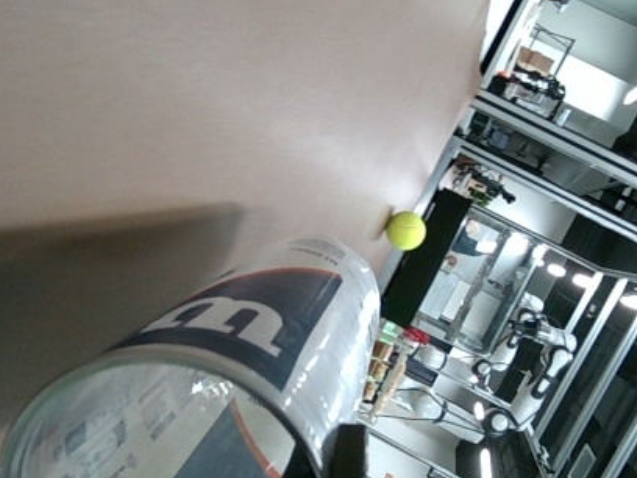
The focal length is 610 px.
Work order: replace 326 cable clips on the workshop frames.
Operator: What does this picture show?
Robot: A sideways view from a gripper shows a clear plastic container with a dark label close to the camera, a yellow-green ball on a pale table, and a workshop with white robot arms behind.
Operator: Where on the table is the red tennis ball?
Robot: The ball on the table is yellow-green, not red, and it sits near the table's far edge.
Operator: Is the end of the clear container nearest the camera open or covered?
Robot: It looks open
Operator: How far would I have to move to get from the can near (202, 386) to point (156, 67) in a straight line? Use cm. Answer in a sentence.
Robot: Point (156, 67) lies at a distance from the can near (202, 386) of about 11.0 cm.
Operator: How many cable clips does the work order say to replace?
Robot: The work order says to replace 326 cable clips.
